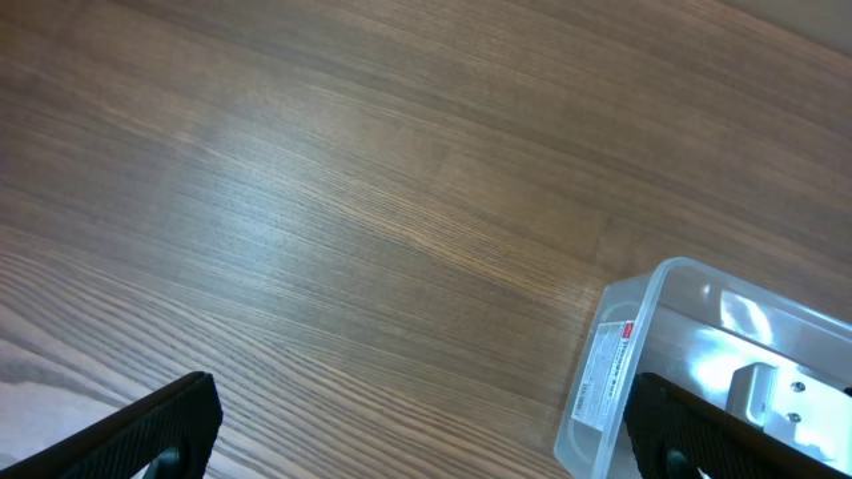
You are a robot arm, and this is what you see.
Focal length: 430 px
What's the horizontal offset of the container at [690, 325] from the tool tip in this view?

Around 0.244 meters right.

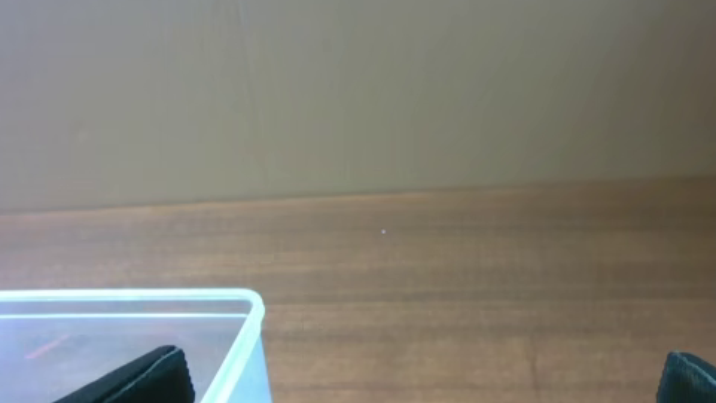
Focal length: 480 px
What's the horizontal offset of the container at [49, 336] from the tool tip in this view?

Around 0.243 meters left.

